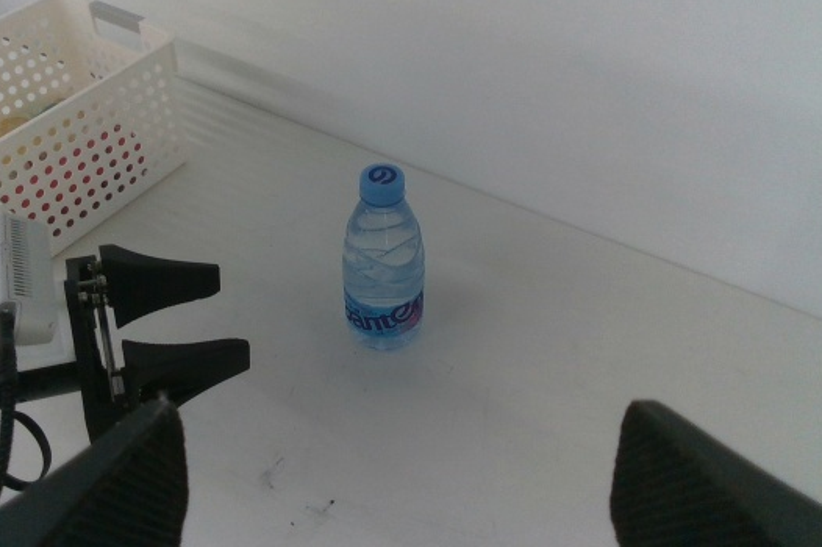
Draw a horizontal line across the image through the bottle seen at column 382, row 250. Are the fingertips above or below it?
below
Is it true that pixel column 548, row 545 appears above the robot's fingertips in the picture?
no
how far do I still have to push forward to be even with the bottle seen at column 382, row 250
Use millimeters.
380 millimetres
